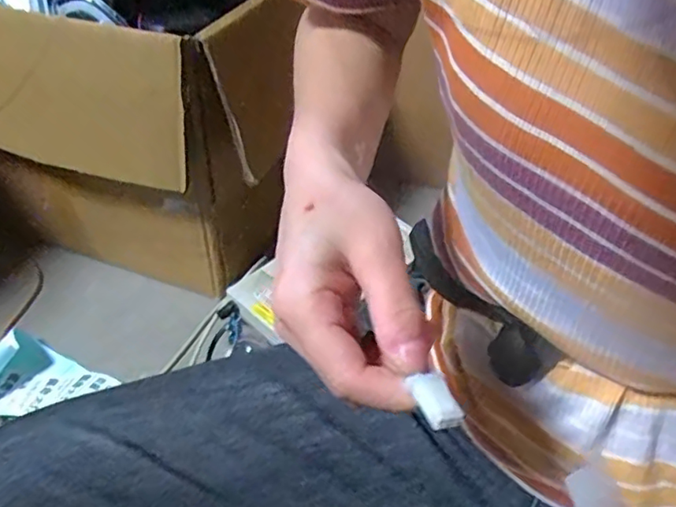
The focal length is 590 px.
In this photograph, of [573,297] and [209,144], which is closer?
[573,297]

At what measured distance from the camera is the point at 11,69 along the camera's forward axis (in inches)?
40.76

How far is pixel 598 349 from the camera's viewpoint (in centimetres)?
30.1

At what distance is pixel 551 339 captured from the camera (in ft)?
1.048

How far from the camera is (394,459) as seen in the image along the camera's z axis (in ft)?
1.337

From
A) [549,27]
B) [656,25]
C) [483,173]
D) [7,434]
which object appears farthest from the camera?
[7,434]

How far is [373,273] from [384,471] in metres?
0.240

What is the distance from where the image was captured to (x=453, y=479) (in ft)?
1.328

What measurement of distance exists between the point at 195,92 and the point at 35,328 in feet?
1.596

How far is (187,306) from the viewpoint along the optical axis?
103.3 centimetres

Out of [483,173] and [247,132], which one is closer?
[483,173]

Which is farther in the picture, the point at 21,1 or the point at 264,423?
the point at 21,1

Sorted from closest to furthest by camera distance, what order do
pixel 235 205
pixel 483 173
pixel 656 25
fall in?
pixel 656 25 < pixel 483 173 < pixel 235 205

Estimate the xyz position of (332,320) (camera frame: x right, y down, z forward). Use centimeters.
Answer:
(-0.2, 2.4, 21.0)

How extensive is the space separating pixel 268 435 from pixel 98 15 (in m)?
0.603

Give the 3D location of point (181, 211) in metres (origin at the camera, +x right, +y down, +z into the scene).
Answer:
(-0.243, -0.065, 0.910)

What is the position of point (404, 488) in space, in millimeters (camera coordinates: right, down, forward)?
(46, 162, 405)

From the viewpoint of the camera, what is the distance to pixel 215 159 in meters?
0.821

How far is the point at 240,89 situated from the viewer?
0.759m

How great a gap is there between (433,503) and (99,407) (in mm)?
237

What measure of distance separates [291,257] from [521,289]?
0.489 ft

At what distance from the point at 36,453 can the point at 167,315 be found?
0.644 m

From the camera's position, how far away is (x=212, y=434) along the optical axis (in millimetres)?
390
